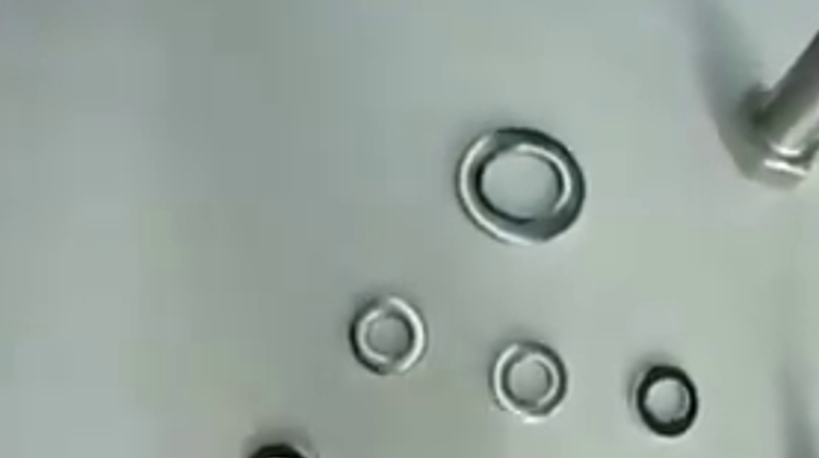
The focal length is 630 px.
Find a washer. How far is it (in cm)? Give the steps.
Location: (504, 143)
Opposite edges: (459, 186), (583, 186)
Apparent size = 583 − 459 = 124 px
Real size ≈ 3.6 cm
Depth = focal length × real size ÷ apparent size = 630 × 3.6 ÷ 124 = 18.3 cm
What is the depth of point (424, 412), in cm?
15.5
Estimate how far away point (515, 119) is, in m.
0.18
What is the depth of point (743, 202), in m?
0.17
